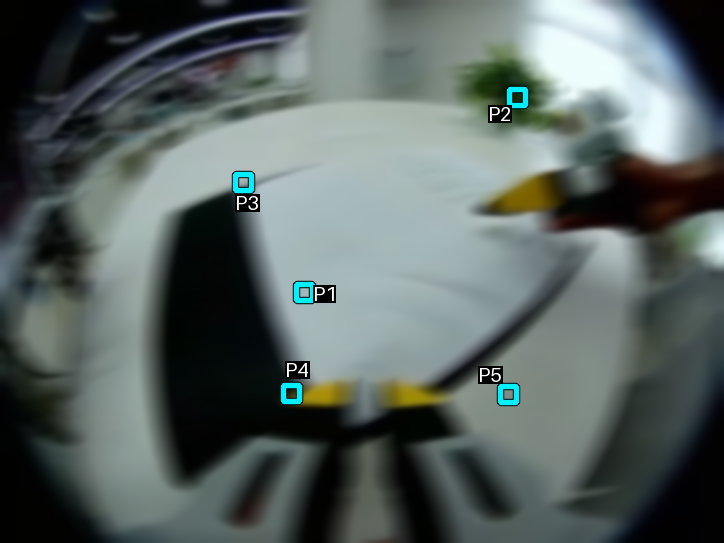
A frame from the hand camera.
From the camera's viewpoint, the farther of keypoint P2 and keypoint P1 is keypoint P2.
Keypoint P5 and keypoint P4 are 5 inches apart.
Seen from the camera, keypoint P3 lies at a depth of 12 inches.
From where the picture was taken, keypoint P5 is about 5 inches away.
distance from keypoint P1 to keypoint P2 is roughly 36 inches
